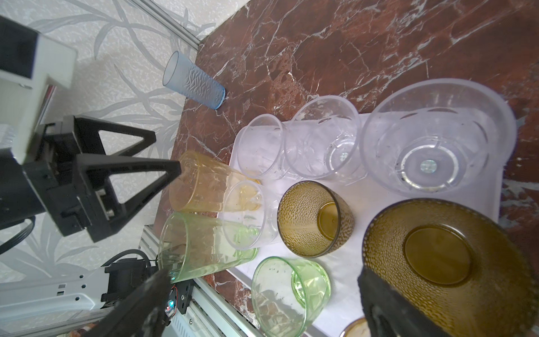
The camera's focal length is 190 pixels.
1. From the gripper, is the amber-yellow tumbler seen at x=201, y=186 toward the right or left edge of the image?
left
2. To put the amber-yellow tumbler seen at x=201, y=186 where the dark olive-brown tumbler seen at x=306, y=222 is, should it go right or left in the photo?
right
